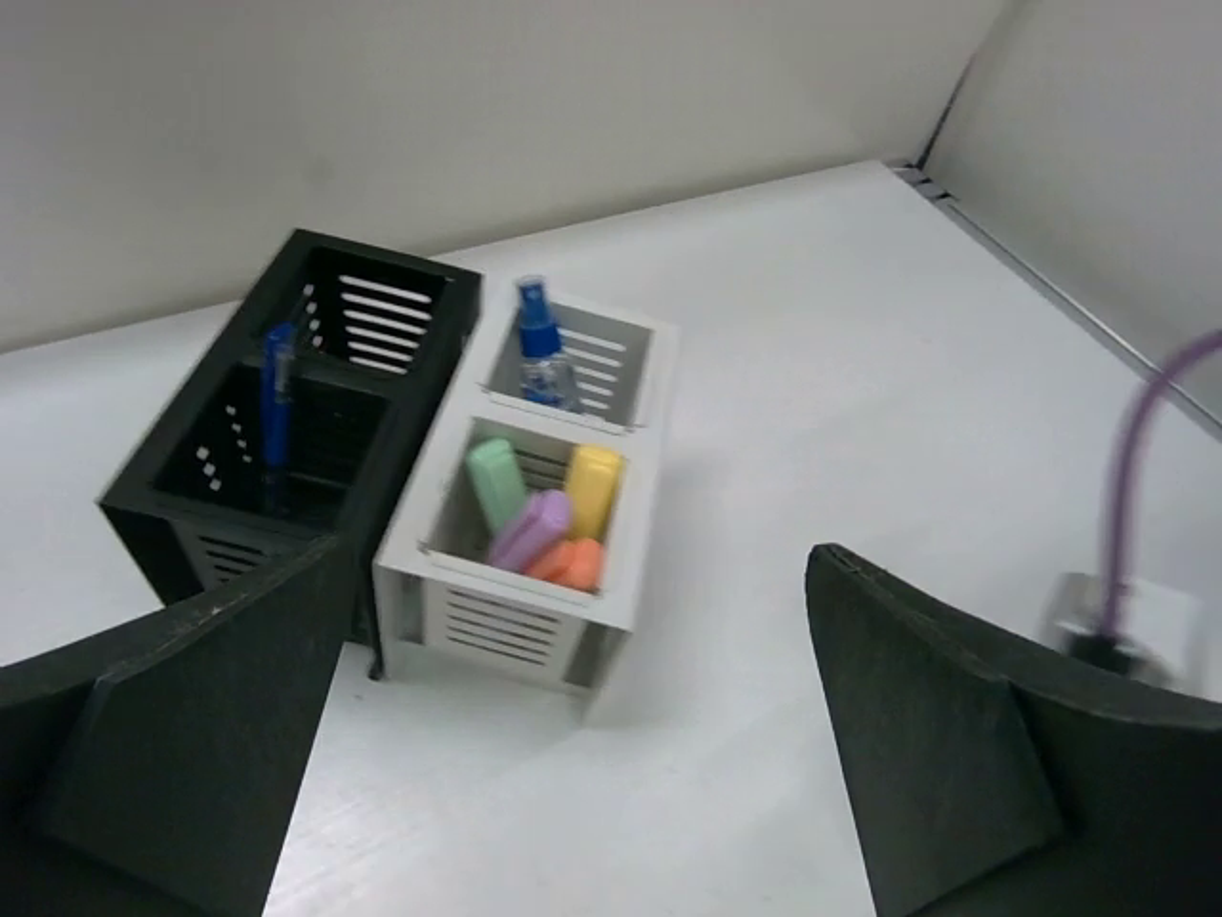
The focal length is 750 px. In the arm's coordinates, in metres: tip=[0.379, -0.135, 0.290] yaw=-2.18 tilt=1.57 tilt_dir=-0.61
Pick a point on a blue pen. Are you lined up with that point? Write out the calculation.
Blue pen: pixel (277, 344)
Spot straight below the gripper: (493, 858)
Gap right in the picture ~ -0.121 m
Gap up in the picture ~ 0.167 m
Picture right, in the arm's axes = (cos(yaw), sin(yaw)) = (cos(-2.18), sin(-2.18)) = (-0.572, -0.820)
Picture up, in the arm's axes = (-sin(yaw), cos(yaw)) = (0.820, -0.572)
Move = gap right * picture right + gap up * picture up = -0.121 * (-0.572, -0.820) + 0.167 * (0.820, -0.572) = (0.206, 0.004) m
Goal = tip + move = (0.379, -0.135) + (0.206, 0.004) = (0.585, -0.131) m
Distance to move = sqrt(0.206**2 + 0.004**2) = 0.206 m
Lined up (within 0.02 m)? 0.206 >= 0.02, so no
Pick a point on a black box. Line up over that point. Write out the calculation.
Black box: pixel (384, 316)
Spot straight below the gripper: (493, 858)
Gap right in the picture ~ -0.095 m
Gap up in the picture ~ 0.259 m
Picture right, in the arm's axes = (cos(yaw), sin(yaw)) = (cos(-2.18), sin(-2.18)) = (-0.572, -0.820)
Picture up, in the arm's axes = (-sin(yaw), cos(yaw)) = (0.820, -0.572)
Move = gap right * picture right + gap up * picture up = -0.095 * (-0.572, -0.820) + 0.259 * (0.820, -0.572) = (0.267, -0.070) m
Goal = tip + move = (0.379, -0.135) + (0.267, -0.070) = (0.646, -0.205) m
Distance to move = sqrt(0.267**2 + (-0.070)**2) = 0.276 m
Lined up before the move (within 0.02 m)? 0.276 >= 0.02, so no
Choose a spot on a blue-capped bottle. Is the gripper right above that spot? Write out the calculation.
Blue-capped bottle: pixel (548, 381)
Spot straight below the gripper: (493, 858)
Gap right in the picture ~ 0.002 m
Gap up in the picture ~ 0.211 m
Picture right, in the arm's axes = (cos(yaw), sin(yaw)) = (cos(-2.18), sin(-2.18)) = (-0.572, -0.820)
Picture up, in the arm's axes = (-sin(yaw), cos(yaw)) = (0.820, -0.572)
Move = gap right * picture right + gap up * picture up = 0.002 * (-0.572, -0.820) + 0.211 * (0.820, -0.572) = (0.172, -0.122) m
Goal = tip + move = (0.379, -0.135) + (0.172, -0.122) = (0.551, -0.257) m
Distance to move = sqrt(0.172**2 + (-0.122)**2) = 0.211 m
Lined up (within 0.02 m)? 0.211 >= 0.02, so no
